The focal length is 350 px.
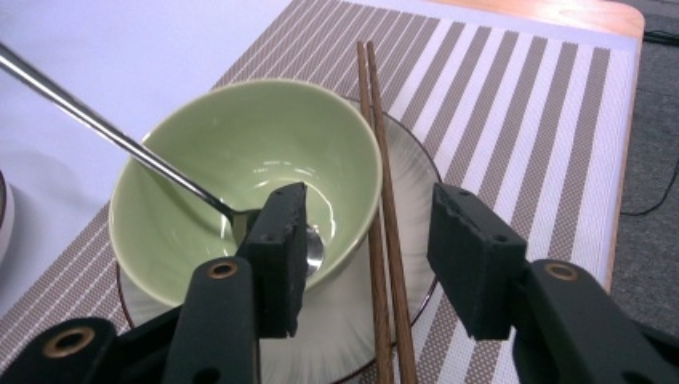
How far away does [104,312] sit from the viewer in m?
0.205

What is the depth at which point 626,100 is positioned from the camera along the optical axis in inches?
9.65

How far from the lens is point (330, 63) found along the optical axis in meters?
0.298

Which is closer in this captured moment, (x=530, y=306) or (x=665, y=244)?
(x=530, y=306)

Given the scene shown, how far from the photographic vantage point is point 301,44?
317 millimetres

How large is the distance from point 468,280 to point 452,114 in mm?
199

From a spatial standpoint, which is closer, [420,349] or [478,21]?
[420,349]

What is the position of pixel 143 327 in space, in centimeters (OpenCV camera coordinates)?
(-3.6, 2.5, 6.4)

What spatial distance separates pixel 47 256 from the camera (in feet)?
0.753

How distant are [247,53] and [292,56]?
0.145ft

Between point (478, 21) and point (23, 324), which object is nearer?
point (23, 324)

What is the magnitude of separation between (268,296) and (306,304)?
0.403ft

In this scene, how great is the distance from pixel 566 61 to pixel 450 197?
254 mm

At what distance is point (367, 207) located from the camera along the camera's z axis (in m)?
0.146

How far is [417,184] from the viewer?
203 mm

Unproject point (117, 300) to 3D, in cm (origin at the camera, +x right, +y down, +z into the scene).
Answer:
(-13.3, 6.5, 20.8)

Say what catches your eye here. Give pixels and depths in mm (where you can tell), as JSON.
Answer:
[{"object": "chopsticks", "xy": [383, 208]}, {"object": "green bowl", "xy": [241, 160], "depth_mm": 212}, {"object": "saucer", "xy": [412, 180], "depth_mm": 206}]

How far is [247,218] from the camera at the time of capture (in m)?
0.180
